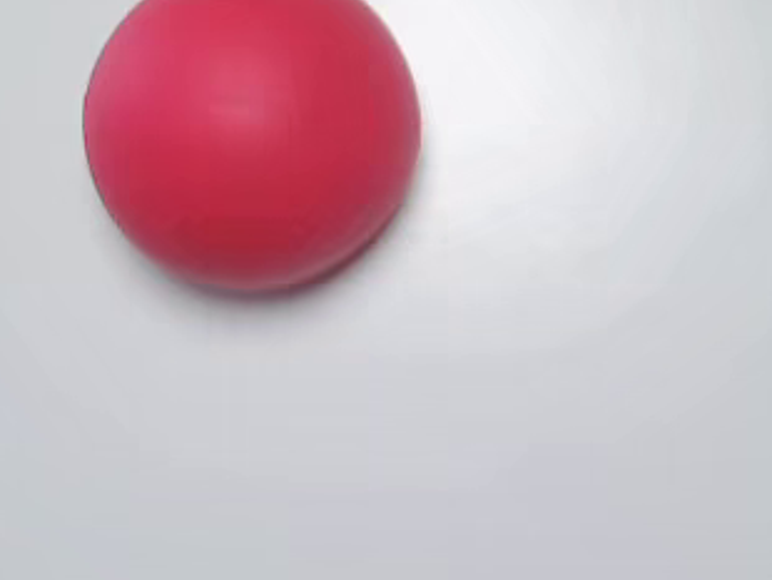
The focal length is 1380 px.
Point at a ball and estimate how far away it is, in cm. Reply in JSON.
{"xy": [252, 120], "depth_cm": 21.0}
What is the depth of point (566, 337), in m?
0.276
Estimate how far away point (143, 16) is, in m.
0.218
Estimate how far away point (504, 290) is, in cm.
27.6
